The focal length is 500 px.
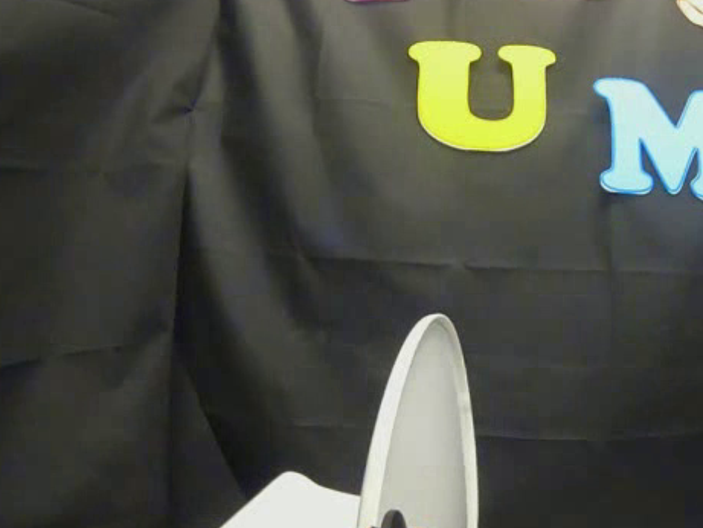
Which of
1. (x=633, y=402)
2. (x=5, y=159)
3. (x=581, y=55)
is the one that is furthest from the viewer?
(x=581, y=55)

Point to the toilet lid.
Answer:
(426, 429)

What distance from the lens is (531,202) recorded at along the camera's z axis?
98.3 centimetres

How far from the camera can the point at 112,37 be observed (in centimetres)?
87.2

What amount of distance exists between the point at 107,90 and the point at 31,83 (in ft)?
0.617

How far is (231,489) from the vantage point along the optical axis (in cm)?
111.8

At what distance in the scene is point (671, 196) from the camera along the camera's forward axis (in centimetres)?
91.7

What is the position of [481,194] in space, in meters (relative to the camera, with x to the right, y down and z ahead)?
(0.265, -0.170, 1.008)

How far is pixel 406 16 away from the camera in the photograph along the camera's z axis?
1.128 meters

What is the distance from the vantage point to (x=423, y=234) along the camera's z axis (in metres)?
1.021

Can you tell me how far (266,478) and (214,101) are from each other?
1.041 metres

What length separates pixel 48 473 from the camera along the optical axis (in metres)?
0.667

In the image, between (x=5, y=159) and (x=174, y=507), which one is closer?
(x=5, y=159)

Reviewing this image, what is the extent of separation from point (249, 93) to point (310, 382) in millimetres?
775

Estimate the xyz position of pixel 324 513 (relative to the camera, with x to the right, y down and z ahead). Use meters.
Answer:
(-0.033, 0.283, 0.442)

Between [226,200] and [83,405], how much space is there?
0.582 meters

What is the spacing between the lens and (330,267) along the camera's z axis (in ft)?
3.458

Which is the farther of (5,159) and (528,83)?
(528,83)
